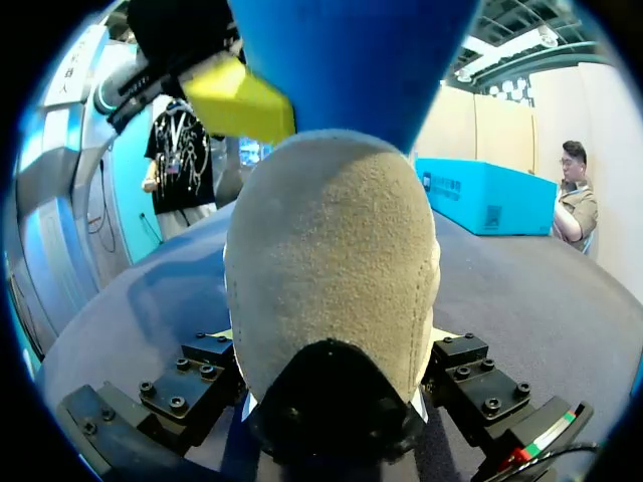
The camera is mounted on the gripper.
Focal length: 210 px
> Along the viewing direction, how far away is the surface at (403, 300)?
2.3in, roughly.
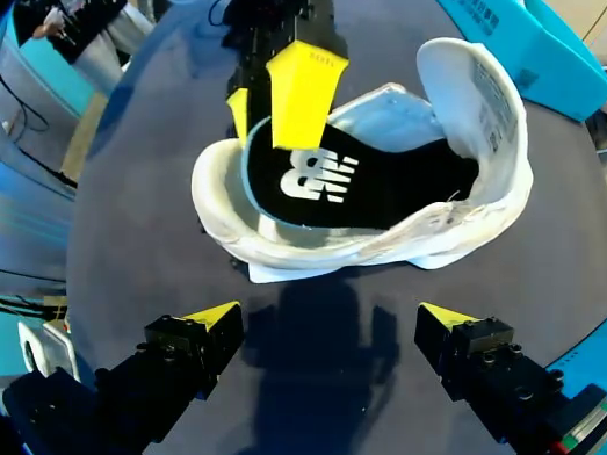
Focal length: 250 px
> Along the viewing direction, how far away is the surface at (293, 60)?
2.9in, roughly.
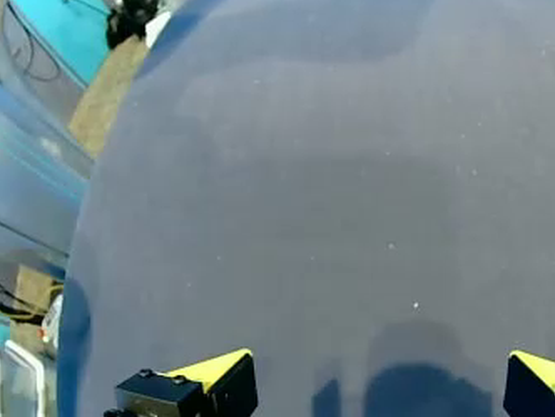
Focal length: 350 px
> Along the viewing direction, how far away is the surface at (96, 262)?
14.3in, roughly.
